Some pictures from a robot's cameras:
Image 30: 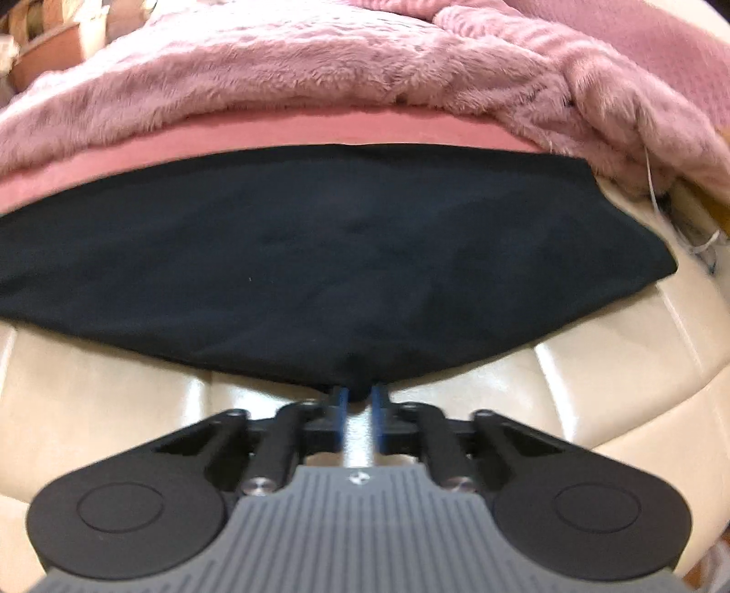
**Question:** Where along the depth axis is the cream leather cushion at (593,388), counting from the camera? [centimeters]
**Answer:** 17.6cm

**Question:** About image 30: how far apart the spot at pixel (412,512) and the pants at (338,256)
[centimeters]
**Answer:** 17.5cm

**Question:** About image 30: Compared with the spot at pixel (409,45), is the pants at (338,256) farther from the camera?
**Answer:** nope

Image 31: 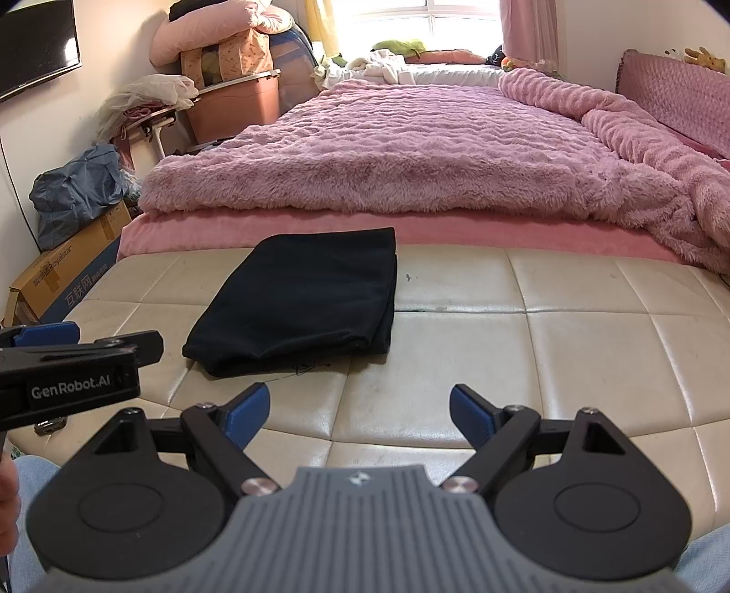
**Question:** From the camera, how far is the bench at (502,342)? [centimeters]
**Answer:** 34.5cm

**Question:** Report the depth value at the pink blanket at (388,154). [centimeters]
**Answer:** 53.4cm

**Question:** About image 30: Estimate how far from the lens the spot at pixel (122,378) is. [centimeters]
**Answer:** 15.9cm

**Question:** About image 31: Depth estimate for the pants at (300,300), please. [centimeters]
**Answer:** 38.7cm

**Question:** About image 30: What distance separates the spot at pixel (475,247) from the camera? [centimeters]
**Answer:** 21.8cm

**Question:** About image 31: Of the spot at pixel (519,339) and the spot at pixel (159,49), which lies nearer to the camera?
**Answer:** the spot at pixel (519,339)

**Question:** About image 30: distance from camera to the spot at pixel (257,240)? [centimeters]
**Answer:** 21.7cm

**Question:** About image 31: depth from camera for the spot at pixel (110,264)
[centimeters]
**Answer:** 114.7cm

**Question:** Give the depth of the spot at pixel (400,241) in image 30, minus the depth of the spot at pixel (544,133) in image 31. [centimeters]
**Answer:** -58.0cm

